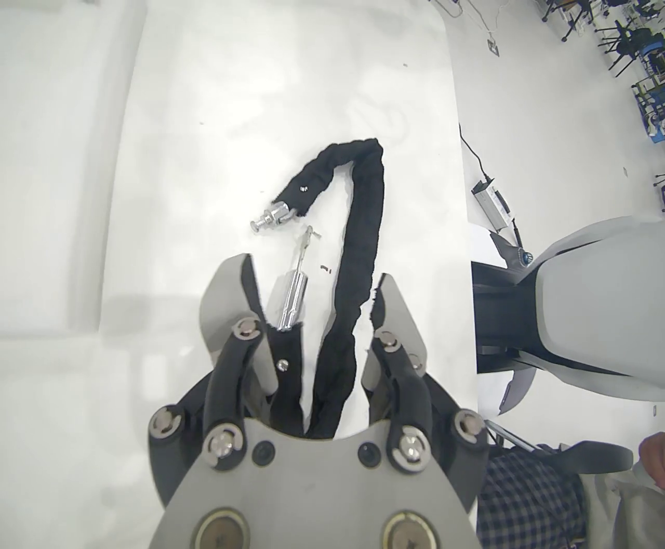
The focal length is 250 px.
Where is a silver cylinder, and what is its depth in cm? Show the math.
Pixel: (294, 296)
Edge pixels: (287, 330), (298, 270)
Span in pixels = √((298 - 287)² + (330 - 270)²) = 61 px
Real span ≈ 5.2 cm
Depth = focal length × real span / span in pixels = 250 × 5.2 / 61 = 21.3 cm
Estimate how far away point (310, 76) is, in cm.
26.7
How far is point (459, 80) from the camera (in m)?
1.467
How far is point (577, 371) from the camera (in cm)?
33.9
